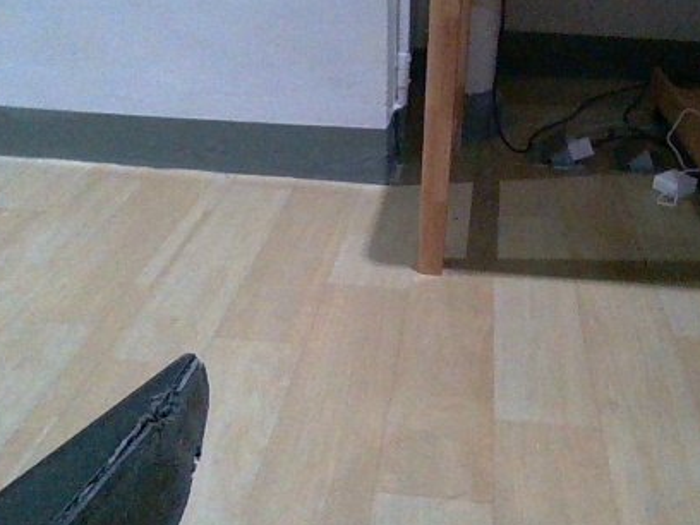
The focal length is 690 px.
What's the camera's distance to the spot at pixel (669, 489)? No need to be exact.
697 mm
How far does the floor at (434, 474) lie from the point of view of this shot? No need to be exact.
732 mm
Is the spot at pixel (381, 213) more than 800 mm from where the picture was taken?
Yes
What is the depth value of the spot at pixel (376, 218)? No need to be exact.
1183 mm
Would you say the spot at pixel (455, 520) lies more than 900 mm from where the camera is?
No
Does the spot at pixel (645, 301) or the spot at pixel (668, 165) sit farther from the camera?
The spot at pixel (668, 165)
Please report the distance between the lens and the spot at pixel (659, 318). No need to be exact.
934 mm
